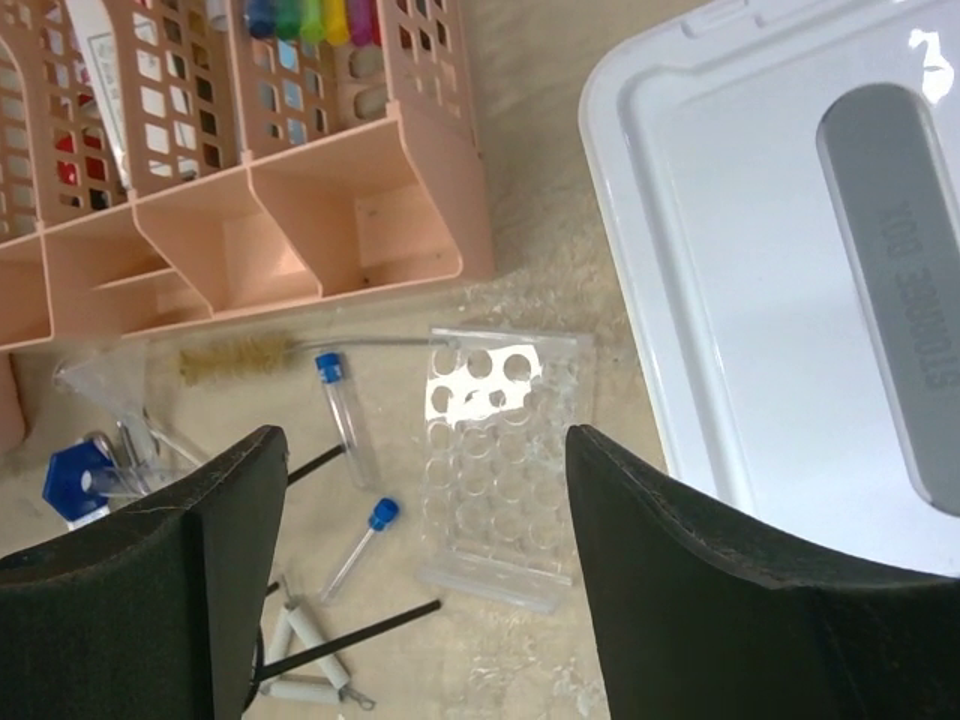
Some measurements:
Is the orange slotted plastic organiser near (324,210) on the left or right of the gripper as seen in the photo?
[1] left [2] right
1
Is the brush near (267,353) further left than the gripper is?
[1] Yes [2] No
1
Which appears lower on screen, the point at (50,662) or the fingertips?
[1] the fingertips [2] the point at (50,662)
2
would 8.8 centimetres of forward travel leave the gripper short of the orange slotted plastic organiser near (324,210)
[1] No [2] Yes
2
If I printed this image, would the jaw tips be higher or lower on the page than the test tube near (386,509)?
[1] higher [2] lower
1
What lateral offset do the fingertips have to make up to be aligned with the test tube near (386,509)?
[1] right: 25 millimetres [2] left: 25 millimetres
2
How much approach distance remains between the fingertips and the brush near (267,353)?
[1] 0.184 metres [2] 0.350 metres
1
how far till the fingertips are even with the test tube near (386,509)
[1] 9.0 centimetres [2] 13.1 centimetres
1
